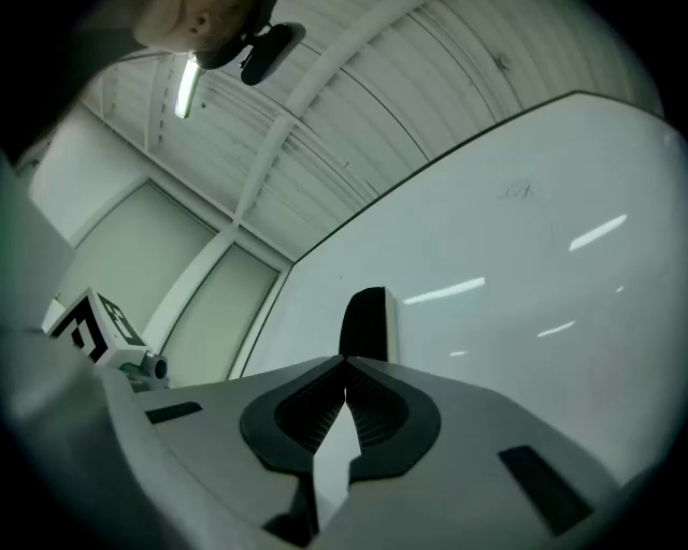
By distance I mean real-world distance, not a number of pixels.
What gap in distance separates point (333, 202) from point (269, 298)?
1.750 meters

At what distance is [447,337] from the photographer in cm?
13.4

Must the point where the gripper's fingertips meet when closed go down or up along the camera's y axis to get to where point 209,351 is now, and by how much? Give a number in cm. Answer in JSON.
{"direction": "down", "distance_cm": 98.1}

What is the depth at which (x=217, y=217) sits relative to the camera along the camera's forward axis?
203.0 centimetres

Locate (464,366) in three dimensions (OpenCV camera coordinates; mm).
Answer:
(101, 78, 108)

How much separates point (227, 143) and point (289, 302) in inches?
80.62

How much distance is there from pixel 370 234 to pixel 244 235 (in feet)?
8.501

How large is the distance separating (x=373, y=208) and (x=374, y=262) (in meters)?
0.229

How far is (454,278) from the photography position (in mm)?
163

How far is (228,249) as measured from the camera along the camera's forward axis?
223.3cm

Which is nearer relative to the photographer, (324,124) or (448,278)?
(448,278)

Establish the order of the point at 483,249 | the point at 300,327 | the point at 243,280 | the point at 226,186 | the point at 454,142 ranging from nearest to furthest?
the point at 483,249
the point at 300,327
the point at 454,142
the point at 226,186
the point at 243,280

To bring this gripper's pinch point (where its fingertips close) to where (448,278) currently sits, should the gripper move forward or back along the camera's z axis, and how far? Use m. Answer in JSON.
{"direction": "forward", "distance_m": 0.062}

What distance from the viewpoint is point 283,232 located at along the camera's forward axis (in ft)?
7.112

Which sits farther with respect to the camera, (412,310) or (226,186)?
(226,186)

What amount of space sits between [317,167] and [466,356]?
5.922ft

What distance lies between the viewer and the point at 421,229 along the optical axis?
250 millimetres

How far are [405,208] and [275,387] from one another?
1.188 feet

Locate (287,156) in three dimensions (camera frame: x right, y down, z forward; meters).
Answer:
(-0.594, -1.212, 1.398)

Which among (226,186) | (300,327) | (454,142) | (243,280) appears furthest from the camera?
(243,280)

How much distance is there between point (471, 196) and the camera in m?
0.203

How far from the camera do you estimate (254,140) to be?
1.239m

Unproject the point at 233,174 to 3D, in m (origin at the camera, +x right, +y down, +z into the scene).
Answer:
(-1.352, -1.211, 1.556)

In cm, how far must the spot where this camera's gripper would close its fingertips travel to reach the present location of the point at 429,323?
10.8

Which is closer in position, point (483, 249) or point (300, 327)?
point (483, 249)

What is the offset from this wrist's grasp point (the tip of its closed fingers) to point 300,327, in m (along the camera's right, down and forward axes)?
(-0.099, 0.071, 0.258)

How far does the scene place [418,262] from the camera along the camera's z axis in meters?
0.217
